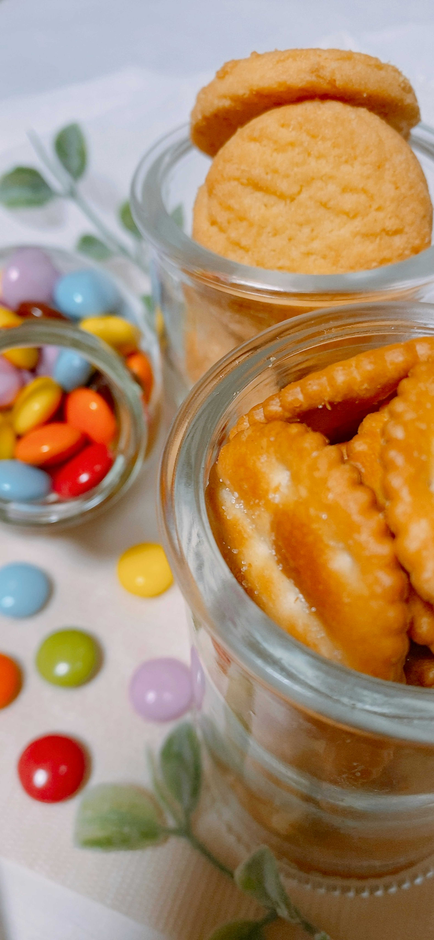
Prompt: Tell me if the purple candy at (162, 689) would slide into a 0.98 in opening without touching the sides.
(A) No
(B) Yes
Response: B

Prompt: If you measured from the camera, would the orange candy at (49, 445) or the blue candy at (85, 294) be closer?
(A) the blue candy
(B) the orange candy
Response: B

